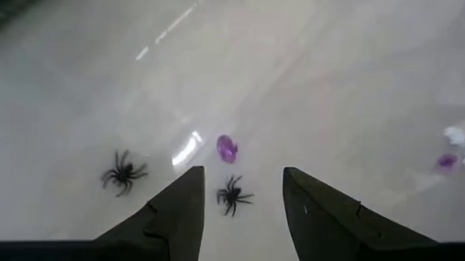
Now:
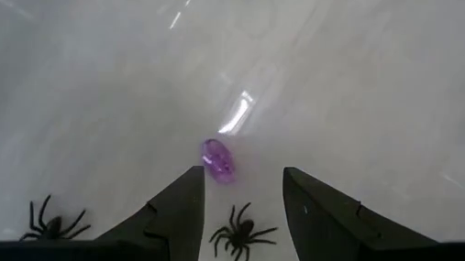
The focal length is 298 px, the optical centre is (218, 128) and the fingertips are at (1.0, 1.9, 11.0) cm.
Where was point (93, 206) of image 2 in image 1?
[150, 162]
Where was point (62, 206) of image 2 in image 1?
[134, 158]
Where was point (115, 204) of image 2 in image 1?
[162, 164]
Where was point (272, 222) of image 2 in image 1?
[252, 191]
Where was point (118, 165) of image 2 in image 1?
[170, 140]
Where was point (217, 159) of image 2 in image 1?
[226, 147]
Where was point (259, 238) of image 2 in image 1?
[242, 200]
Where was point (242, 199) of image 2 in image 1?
[238, 173]
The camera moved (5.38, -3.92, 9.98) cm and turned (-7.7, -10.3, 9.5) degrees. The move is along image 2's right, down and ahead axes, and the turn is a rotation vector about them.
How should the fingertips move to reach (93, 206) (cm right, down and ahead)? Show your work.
In image 1: (150, 162)
Lens distortion: small
With the camera's turn undone = (150, 162) rotated by (7.7, 10.3, -9.5) degrees = (208, 128)
Disparity in x = 208 − 93 = 115 px
Pixels from centre = 208 − 218 = -10 px
Depth = (focal length × move right − pixels from centre × move ahead) ÷ disparity = (298 × 5.38 − (-10) × 9.98) ÷ 115 = (1603.24 − (-99.8)) ÷ 115 = 1703.04 ÷ 115 = 14.8 cm
Right of the camera = (x − centre x) × depth ÷ focal length = (93 − 218) × 14.8 ÷ 298 = -6.2 cm
Down from the camera = (y − centre y) × depth ÷ focal length = (206 − 128) × 14.8 ÷ 298 = 3.9 cm
Offset = (right, down, depth) − fingertips = (-6.2, 3.9, 14.8) − (1.0, 1.9, 11.0) = (-7.2, 2.0, 3.8) cm
Would the fingertips close on that exact spot? no
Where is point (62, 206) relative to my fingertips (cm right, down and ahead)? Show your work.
In image 1: (134, 158)
Lens distortion: small
With the camera's turn undone = (134, 158) rotated by (7.7, 10.3, -9.5) degrees = (192, 126)
Disparity in x = 192 − 62 = 130 px
Pixels from centre = 192 − 218 = -26 px
Depth = (focal length × move right − pixels from centre × move ahead) ÷ disparity = (298 × 5.38 − (-26) × 9.98) ÷ 130 = (1603.24 − (-259.48)) ÷ 130 = 1862.72 ÷ 130 = 14.3 cm
Right of the camera = (x − centre x) × depth ÷ focal length = (62 − 218) × 14.3 ÷ 298 = -7.5 cm
Down from the camera = (y − centre y) × depth ÷ focal length = (206 − 128) × 14.3 ÷ 298 = 3.7 cm
Offset = (right, down, depth) − fingertips = (-7.5, 3.7, 14.3) − (1.0, 1.9, 11.0) = (-8.5, 1.8, 3.3) cm
Would the fingertips close on that exact spot? no
